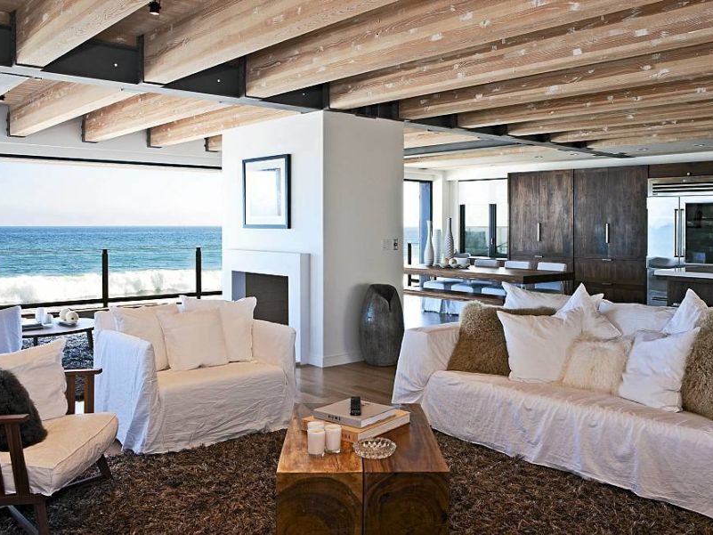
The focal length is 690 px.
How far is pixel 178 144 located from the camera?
32.1ft

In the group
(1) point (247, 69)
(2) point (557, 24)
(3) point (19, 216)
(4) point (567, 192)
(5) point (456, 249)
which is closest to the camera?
(2) point (557, 24)

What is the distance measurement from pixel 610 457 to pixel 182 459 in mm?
2254

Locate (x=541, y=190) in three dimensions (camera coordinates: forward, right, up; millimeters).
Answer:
(11292, 3038, 1271)

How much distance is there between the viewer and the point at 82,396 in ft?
17.1

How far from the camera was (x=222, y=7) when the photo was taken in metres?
4.12

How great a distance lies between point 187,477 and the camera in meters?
3.56

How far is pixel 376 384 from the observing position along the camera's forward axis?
18.3 ft

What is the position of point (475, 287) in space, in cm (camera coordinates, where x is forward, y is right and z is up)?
(891, 154, -26)

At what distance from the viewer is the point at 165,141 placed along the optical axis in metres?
8.93

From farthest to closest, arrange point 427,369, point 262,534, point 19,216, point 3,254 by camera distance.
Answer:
point 19,216 > point 3,254 > point 427,369 > point 262,534

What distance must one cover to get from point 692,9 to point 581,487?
249 cm

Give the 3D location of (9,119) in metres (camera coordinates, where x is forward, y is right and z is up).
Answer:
(8.09, -4.02, 1.71)

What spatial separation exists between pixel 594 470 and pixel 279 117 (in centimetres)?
461

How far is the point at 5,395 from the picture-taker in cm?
297

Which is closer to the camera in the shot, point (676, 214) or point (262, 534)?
point (262, 534)

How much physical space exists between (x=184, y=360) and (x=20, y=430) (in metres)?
1.56

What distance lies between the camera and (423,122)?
701 centimetres

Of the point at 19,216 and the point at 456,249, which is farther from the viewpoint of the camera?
the point at 19,216

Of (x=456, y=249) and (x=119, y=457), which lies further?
(x=456, y=249)

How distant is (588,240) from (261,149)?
5.85m

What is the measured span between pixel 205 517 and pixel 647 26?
339 centimetres

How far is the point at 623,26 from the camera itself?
385cm
